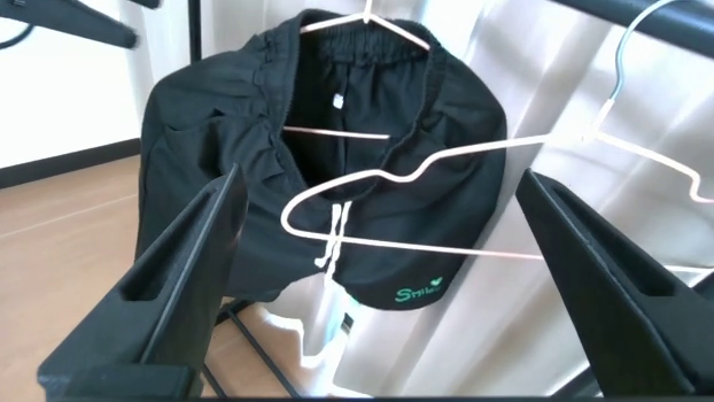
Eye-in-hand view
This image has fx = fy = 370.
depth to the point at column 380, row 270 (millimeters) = 585
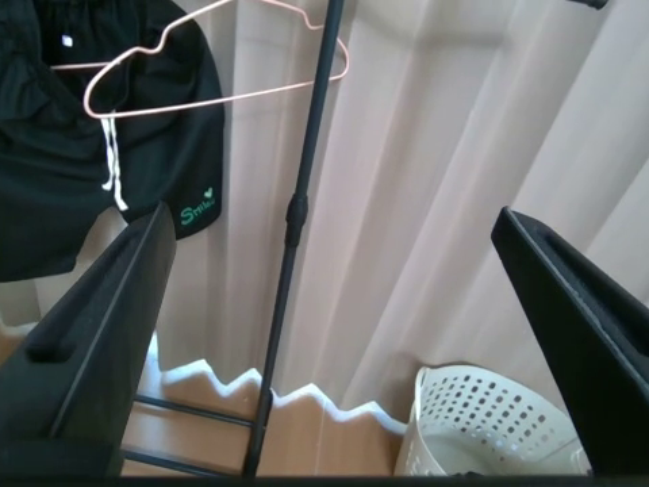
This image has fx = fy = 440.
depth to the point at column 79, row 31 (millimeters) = 603
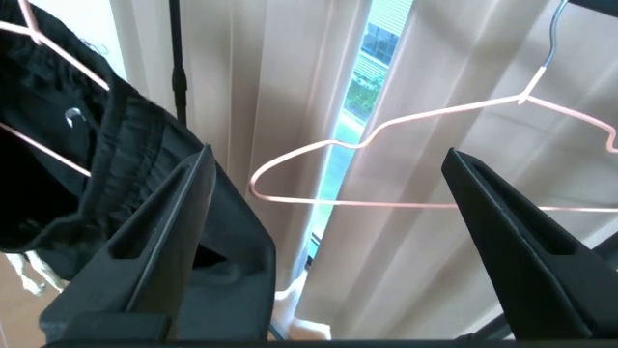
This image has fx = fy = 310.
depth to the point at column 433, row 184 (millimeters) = 543
